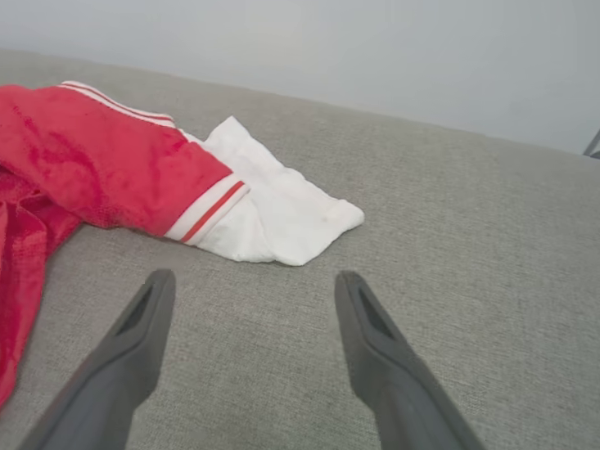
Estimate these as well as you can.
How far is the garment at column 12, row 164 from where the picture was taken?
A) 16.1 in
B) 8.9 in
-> B
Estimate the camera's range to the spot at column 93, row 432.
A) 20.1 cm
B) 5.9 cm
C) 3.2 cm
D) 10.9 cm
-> B
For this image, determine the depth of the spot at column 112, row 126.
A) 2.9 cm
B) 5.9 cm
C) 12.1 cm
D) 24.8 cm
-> D
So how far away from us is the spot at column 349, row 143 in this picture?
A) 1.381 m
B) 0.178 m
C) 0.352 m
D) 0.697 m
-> C
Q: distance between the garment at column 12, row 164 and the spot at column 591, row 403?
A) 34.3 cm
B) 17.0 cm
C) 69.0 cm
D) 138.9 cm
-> A
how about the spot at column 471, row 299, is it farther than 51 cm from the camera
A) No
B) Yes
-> A
